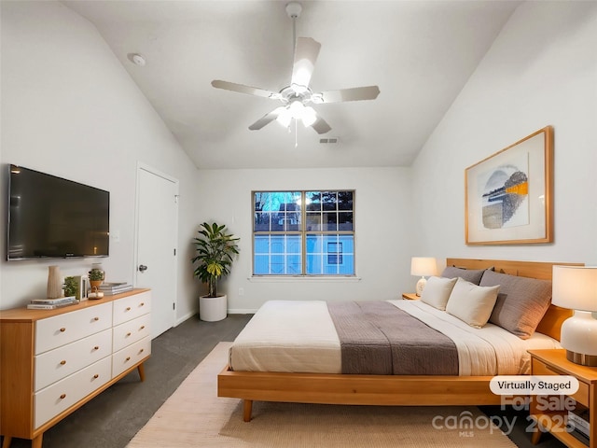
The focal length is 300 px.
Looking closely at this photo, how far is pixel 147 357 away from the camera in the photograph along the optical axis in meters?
2.81

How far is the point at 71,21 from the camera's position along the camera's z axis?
249 centimetres

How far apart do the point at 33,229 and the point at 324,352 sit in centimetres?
214

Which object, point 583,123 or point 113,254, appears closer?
point 583,123

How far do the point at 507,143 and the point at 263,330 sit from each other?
2652mm

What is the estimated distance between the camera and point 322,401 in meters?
1.88

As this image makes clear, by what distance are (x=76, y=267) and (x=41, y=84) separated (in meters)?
1.43

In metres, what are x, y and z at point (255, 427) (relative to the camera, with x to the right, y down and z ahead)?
(-0.28, 1.32, 1.94)

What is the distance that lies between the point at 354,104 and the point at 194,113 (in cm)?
202

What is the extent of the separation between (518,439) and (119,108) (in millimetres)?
4243

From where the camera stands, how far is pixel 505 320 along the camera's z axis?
2.20 meters

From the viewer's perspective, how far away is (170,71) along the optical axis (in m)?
3.17

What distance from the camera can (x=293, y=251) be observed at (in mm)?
5293

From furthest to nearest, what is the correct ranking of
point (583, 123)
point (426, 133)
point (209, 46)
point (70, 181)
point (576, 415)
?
point (426, 133)
point (209, 46)
point (70, 181)
point (583, 123)
point (576, 415)

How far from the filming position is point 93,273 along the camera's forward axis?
7.98 ft

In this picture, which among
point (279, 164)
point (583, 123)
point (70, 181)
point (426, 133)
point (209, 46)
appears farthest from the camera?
point (279, 164)

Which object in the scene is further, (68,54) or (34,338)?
(68,54)

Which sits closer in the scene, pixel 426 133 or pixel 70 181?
pixel 70 181

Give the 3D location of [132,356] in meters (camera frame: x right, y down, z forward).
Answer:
(-1.37, 1.09, 2.47)

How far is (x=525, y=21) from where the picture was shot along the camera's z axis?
2.42 meters

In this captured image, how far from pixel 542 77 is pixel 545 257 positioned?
1.37 metres

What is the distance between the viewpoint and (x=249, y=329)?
226 centimetres

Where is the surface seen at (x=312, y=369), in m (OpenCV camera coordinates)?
(0.09, 0.94, 1.93)
